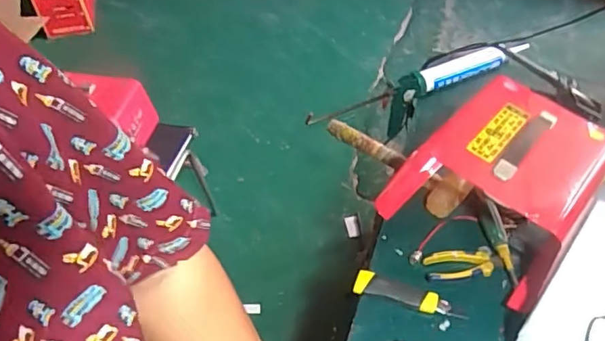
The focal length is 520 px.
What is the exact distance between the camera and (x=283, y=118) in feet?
6.671

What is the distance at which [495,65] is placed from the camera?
1.095m

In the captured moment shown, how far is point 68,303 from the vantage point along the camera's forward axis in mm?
225

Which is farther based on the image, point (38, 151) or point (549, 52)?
point (549, 52)

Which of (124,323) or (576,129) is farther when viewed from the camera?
(576,129)

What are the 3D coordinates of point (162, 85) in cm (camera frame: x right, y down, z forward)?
(-55.9, -34.0, 209.4)

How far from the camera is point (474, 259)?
81.0 centimetres

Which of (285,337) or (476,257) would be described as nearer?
(476,257)

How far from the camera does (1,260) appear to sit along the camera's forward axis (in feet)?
0.642

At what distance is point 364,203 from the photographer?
5.856 ft

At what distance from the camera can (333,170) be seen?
1.876 m

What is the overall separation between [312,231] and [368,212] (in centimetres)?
20.3

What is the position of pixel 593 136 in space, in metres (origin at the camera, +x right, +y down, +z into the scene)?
(0.454, -0.053, 0.788)

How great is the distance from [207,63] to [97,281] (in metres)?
2.141

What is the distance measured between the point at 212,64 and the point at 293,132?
1.863 feet

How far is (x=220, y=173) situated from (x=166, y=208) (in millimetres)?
1571

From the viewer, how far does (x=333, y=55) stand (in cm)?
243.1

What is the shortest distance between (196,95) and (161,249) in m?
1.842

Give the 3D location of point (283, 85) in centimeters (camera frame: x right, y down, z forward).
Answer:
(-7.8, -36.0, 219.2)

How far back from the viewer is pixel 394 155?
0.942m

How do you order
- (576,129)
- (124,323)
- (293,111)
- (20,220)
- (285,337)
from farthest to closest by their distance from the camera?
1. (293,111)
2. (285,337)
3. (576,129)
4. (124,323)
5. (20,220)

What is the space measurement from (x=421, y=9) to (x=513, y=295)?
2006 millimetres

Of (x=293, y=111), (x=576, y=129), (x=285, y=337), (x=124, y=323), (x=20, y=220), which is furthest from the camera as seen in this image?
(x=293, y=111)
